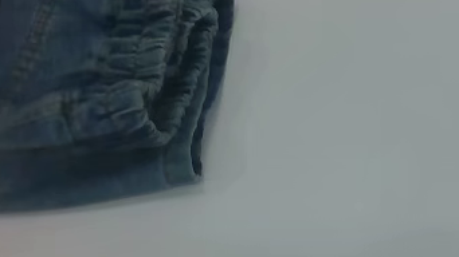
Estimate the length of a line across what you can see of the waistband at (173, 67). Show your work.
Physical size ≈ 7.7 cm
Edge pixels: (102, 52), (220, 78)
Size in pixels = √((220 - 102)² + (78 - 52)²) = 121 px
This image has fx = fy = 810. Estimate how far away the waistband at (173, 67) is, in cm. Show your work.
Distance from the camera = focal length · physical size / size in pixels = 810 · 7.7 / 121 = 51.5 cm
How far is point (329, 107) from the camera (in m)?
0.525
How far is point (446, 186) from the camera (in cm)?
48.6
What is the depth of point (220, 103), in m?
0.532
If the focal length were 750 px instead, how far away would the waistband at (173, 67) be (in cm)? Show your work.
Distance from the camera = focal length · physical size / size in pixels = 750 · 7.7 / 121 = 47.7 cm
